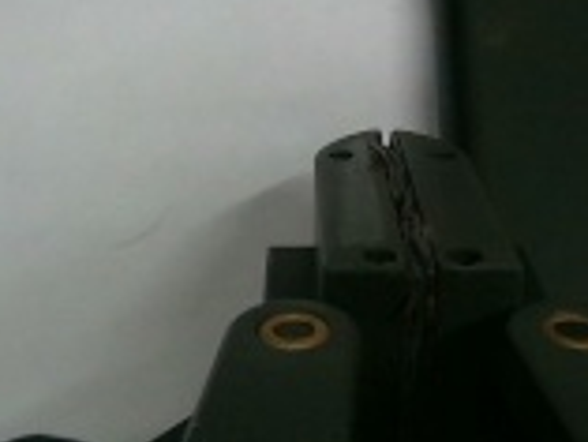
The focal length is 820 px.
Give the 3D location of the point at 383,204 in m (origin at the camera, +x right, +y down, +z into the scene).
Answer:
(0.009, -0.002, 0.084)

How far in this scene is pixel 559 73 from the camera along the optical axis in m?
0.102

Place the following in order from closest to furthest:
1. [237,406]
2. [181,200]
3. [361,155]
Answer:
[237,406] < [361,155] < [181,200]

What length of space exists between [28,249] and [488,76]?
0.066m

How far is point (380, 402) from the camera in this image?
0.254 ft

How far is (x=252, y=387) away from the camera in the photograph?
63 mm

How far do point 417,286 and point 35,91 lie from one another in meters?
0.076

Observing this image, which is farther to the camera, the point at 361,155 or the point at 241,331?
the point at 361,155

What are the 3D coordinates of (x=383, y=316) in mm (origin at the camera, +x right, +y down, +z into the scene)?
(8, 9, 75)

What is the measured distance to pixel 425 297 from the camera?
0.074 metres

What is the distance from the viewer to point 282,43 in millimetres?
128

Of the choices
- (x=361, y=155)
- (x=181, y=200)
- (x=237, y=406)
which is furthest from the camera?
(x=181, y=200)

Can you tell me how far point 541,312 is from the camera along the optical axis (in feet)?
0.236

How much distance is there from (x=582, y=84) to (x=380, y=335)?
1.89 inches

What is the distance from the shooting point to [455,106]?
104 millimetres

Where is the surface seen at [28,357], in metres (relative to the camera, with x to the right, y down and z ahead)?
(-0.034, 0.018, 0.107)

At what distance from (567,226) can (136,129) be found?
0.063 m

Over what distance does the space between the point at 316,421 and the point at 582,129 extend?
0.192 ft

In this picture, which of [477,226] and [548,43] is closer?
[477,226]

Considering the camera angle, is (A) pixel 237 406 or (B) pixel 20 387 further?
(B) pixel 20 387

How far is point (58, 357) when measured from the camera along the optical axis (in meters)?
0.107

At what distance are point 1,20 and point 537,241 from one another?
0.295 feet

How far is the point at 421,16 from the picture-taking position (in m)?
0.130
